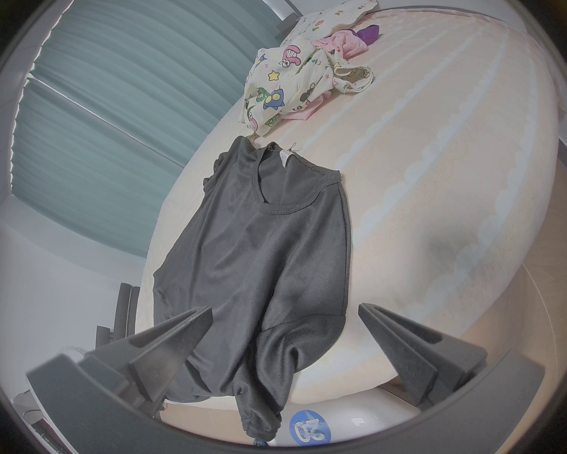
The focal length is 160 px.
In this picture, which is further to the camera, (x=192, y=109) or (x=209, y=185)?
(x=192, y=109)

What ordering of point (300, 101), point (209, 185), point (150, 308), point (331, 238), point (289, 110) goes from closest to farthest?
point (331, 238) → point (300, 101) → point (289, 110) → point (209, 185) → point (150, 308)

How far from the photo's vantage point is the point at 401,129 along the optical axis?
0.135m

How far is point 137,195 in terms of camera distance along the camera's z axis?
1401 millimetres

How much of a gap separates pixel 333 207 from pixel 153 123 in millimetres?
1775

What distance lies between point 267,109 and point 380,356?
14.14 inches

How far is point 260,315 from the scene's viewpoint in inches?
5.87

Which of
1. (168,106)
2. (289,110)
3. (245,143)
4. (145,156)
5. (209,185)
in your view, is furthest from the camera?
(145,156)

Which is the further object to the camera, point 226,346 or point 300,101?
point 300,101

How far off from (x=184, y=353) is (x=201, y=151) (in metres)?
1.092

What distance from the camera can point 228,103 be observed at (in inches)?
47.30

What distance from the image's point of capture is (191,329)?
2.61 inches

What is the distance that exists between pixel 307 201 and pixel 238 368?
0.198 metres

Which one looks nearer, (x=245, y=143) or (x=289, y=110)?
(x=289, y=110)

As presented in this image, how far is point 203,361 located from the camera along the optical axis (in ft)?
0.570

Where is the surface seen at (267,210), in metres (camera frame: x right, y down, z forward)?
(-0.020, -0.022, 0.211)

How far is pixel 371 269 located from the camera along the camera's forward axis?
4.43 inches

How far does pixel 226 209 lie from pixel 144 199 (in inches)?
75.83

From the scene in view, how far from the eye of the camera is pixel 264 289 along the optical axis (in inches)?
6.07

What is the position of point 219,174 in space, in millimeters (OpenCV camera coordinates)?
(-159, -130, 374)

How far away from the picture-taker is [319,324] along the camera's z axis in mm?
116

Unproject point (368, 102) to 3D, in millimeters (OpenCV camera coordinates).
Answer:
(123, -179, 180)

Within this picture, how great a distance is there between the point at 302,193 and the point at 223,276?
158 millimetres
